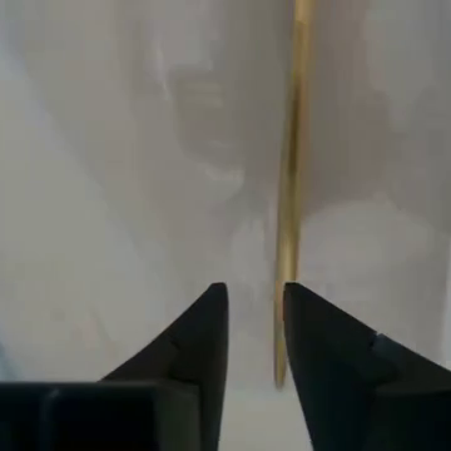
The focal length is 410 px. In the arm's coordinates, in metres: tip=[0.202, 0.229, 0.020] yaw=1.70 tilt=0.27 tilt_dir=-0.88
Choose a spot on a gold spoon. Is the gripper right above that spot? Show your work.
Gold spoon: pixel (291, 188)
Spot straight below the gripper: (274, 241)
Offset right in the image ≈ 0.004 m
Offset up in the image ≈ 0.020 m
Image right, in the arm's axes = (cos(yaw), sin(yaw)) = (cos(1.70), sin(1.70)) = (-0.129, 0.992)
Image up, in the arm's axes = (-sin(yaw), cos(yaw)) = (-0.992, -0.129)
Move = offset right × image right + offset up × image up = 0.004 × (-0.129, 0.992) + 0.020 × (-0.992, -0.129) = (-0.020, 0.001) m
Goal = tip + move = (0.202, 0.229) + (-0.020, 0.001) = (0.182, 0.230) m
Distance to move = √((-0.020)² + 0.001²) = 0.02002 m
Lined up (within 0.02 m)? 0.02002 ≥ 0.02, so no
